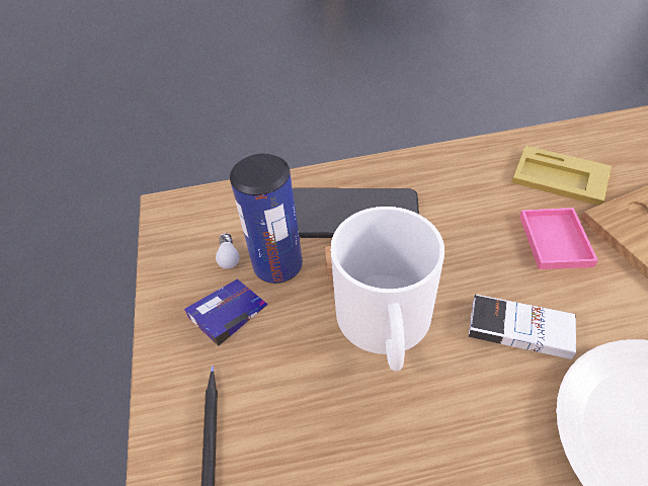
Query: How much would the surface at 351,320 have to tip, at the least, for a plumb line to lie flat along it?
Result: approximately 1 degree
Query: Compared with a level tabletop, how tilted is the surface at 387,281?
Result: approximately 0 degrees
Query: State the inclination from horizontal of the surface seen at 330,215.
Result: approximately 0 degrees
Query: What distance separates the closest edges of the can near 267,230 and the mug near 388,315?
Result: approximately 5 cm
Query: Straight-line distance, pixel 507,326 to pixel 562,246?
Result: approximately 13 cm
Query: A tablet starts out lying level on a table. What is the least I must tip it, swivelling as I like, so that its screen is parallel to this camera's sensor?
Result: approximately 41 degrees
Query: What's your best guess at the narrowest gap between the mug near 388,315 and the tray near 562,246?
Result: approximately 12 cm
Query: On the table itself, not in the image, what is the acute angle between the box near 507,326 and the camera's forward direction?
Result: approximately 70 degrees
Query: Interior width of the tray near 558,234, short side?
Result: approximately 5 cm
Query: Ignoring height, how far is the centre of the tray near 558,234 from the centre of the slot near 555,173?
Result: approximately 10 cm
